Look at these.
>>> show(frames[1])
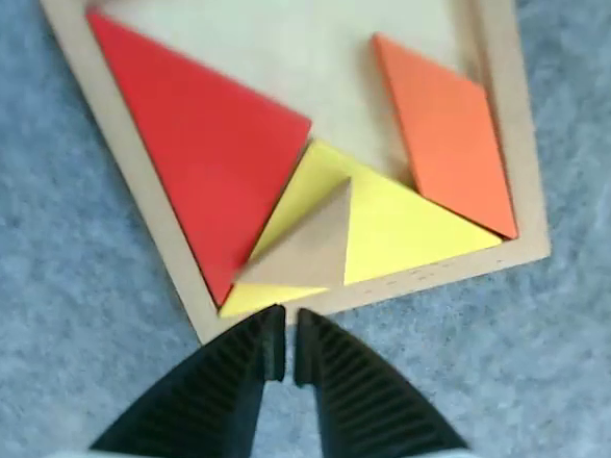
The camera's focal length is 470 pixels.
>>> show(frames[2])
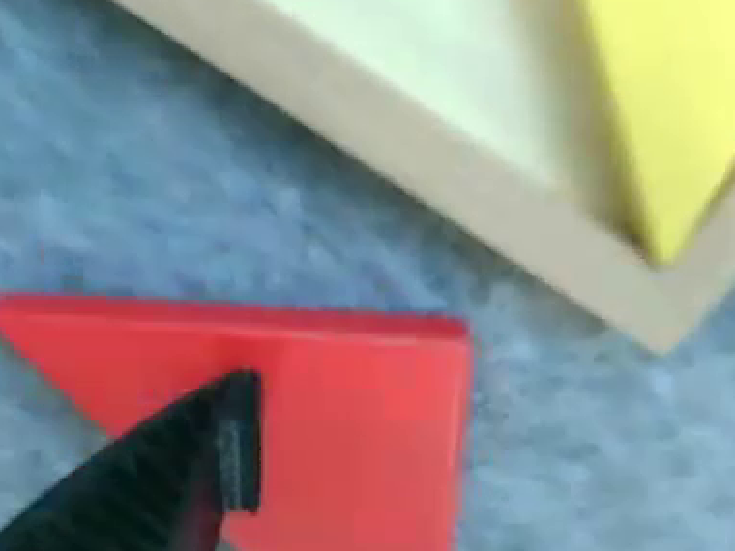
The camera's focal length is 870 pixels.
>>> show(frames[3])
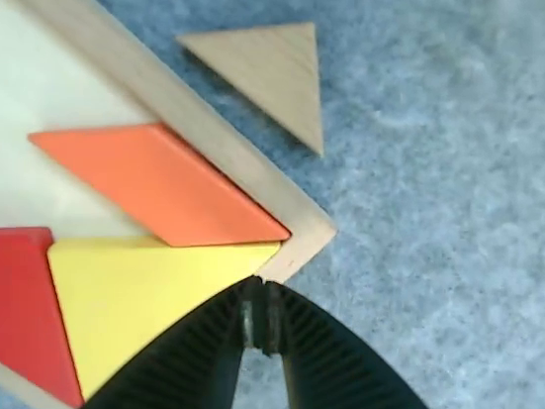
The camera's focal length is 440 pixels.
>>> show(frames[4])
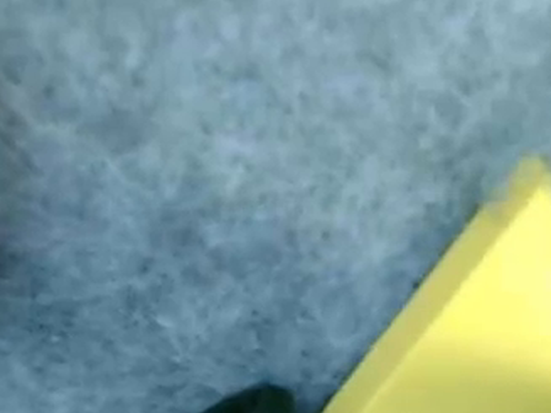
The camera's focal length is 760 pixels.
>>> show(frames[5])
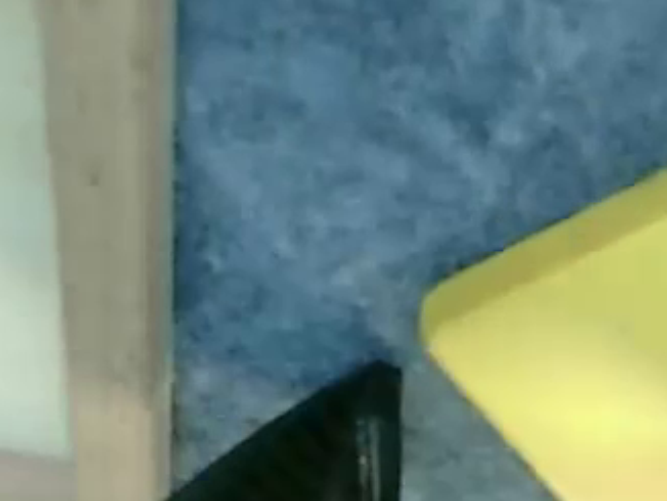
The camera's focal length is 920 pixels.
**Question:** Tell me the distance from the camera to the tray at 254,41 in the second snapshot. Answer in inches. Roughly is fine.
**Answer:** Approximately 4 in

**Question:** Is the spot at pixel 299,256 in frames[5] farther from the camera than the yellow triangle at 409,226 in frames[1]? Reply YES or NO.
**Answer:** NO

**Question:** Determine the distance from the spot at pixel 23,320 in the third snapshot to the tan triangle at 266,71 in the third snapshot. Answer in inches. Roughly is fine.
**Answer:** Approximately 4 in

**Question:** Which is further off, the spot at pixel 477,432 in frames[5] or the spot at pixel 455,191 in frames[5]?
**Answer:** The spot at pixel 477,432 in frames[5]

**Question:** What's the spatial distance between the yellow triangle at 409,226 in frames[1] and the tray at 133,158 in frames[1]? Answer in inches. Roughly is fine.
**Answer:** Approximately 3 in

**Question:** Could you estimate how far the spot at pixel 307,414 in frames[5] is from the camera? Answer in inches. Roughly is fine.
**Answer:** Approximately 4 in

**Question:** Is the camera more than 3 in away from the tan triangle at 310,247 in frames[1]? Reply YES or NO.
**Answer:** YES

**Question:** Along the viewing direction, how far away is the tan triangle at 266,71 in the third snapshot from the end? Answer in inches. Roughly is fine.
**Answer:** Approximately 4 in

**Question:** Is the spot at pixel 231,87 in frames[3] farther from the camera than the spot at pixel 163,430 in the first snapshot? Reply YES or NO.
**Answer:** YES

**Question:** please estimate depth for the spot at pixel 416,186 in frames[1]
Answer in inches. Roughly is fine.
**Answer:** Approximately 6 in

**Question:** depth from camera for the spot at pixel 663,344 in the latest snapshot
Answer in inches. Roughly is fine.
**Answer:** Approximately 4 in

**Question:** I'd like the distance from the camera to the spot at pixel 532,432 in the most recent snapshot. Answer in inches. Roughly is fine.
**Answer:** Approximately 4 in

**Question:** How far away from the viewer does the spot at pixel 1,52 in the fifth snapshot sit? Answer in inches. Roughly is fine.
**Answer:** Approximately 4 in

